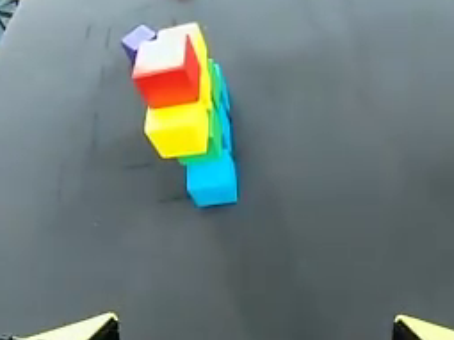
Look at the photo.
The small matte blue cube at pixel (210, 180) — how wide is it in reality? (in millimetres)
I'd put it at 35 mm.
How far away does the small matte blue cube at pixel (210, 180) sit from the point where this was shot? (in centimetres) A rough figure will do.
Somewhere near 26 cm.
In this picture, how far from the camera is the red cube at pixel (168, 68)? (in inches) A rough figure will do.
The camera is 7 in from the red cube at pixel (168, 68).
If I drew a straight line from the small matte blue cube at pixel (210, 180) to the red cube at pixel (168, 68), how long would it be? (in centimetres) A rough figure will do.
It comes to 9 cm.
